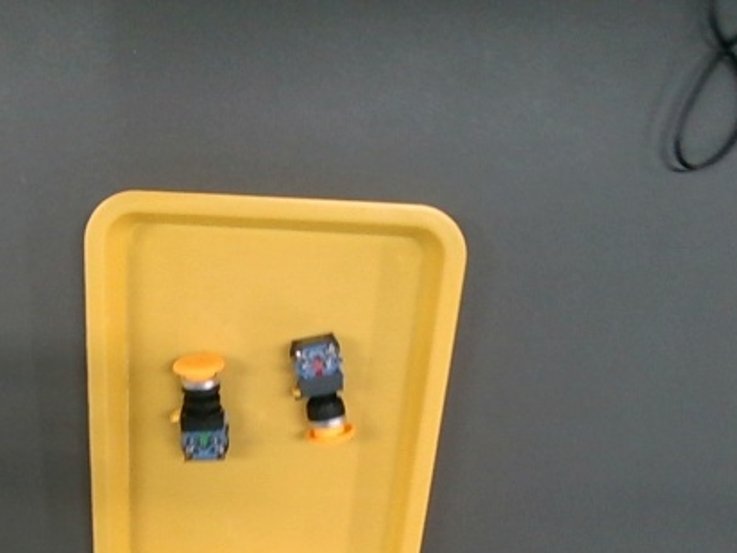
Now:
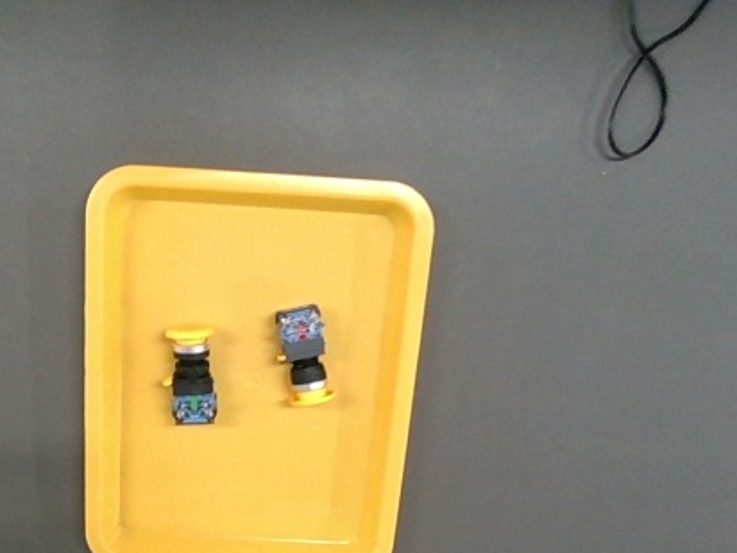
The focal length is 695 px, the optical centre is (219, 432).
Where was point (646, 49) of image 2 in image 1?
[728, 42]
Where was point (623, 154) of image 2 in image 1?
[691, 165]
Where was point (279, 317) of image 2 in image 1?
[295, 350]
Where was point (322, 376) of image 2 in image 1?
[341, 412]
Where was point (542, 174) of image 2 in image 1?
[595, 190]
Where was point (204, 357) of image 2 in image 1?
[215, 392]
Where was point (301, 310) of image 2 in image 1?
[318, 343]
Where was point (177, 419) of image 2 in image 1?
[187, 455]
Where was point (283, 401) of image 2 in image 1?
[299, 434]
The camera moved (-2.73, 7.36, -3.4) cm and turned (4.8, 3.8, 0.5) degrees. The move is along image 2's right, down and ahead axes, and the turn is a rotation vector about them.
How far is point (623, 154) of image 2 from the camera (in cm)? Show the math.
Same point in image 1: (691, 165)
Lens distortion: small
Corrected for the turn = (691, 165) rotated by (-4.8, -3.8, -0.5) degrees = (613, 236)
Disparity in y = 236 - 154 = 82 px
Pixels from centre = 236 - 432 = -196 px
Depth = (focal length · move down - pixels from centre · move ahead) / disparity = (695 · 7.36 - (-196) · (-3.4)) / 82 = (5115.2 - 666.4) / 82 = 4448.8 / 82 = 54.3 cm
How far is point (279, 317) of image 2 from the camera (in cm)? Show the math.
Same point in image 1: (295, 350)
Lens distortion: small
Corrected for the turn = (295, 350) rotated by (-4.8, -3.8, -0.5) degrees = (248, 408)
Disparity in y = 408 - 317 = 91 px
Pixels from centre = 408 - 432 = -24 px
Depth = (focal length · move down - pixels from centre · move ahead) / disparity = (695 · 7.36 - (-24) · (-3.4)) / 91 = (5115.2 - 81.6) / 91 = 5033.6 / 91 = 55.3 cm
